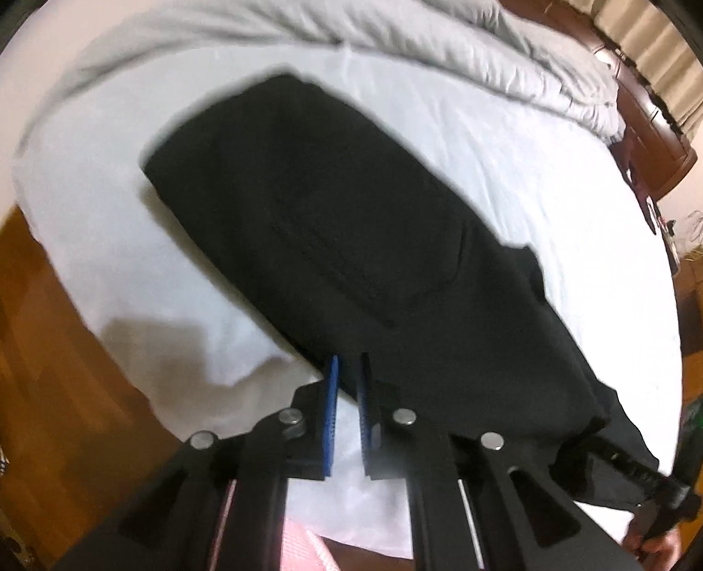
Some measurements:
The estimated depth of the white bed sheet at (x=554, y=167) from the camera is 19 inches.
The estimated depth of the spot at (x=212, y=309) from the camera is 7 inches.
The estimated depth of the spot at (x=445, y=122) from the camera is 15 inches.
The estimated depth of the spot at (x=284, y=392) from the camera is 7 inches.
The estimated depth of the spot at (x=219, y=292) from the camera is 8 inches.
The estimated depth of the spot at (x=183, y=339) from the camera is 7 inches.
